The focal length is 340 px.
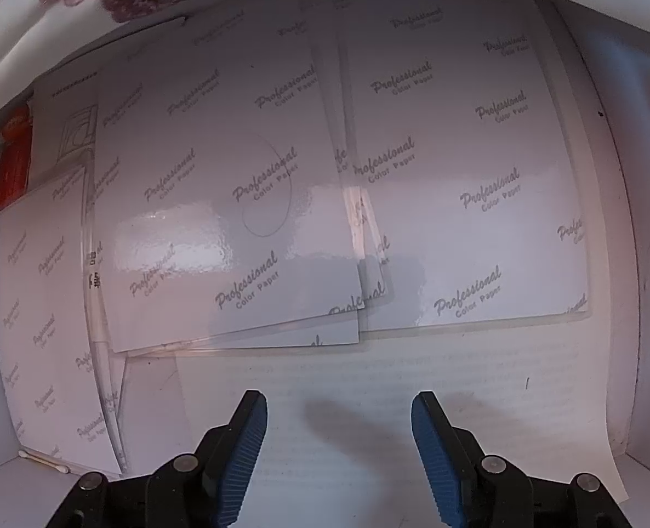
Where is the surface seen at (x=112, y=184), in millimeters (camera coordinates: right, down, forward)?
(-215, -87, 289)

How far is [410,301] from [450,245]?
0.181ft

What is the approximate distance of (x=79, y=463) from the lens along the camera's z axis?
27.3 cm

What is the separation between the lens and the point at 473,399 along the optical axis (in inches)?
9.47

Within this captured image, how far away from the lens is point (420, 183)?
0.261 metres

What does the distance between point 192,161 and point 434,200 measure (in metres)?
0.212

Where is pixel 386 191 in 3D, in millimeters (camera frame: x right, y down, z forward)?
(48, -58, 263)

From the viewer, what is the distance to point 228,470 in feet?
0.258

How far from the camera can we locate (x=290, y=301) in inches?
10.32

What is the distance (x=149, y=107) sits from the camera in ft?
0.959

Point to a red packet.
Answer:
[12, 161]

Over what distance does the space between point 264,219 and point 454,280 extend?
6.24 inches

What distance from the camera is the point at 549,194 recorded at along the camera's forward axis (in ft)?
0.814

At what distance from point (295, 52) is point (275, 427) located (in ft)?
1.122

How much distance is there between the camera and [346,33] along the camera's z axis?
0.279 meters
